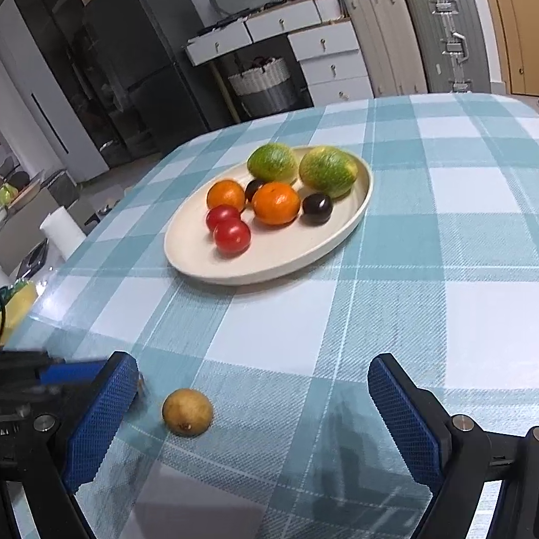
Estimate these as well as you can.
What's the grasp width for the red tomato near x=231, y=236, in mm?
approx. 31 mm
How far does the white paper roll near x=60, y=229 lie from the point of view of this shot, in mm?
approx. 606 mm
